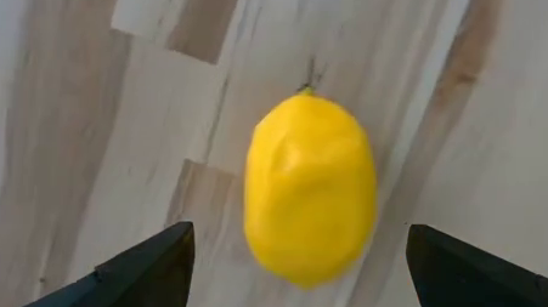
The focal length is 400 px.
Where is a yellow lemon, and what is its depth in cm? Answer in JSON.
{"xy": [310, 189], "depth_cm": 12.3}
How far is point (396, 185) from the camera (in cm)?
16.9
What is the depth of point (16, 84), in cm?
15.5
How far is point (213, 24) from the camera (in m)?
0.155
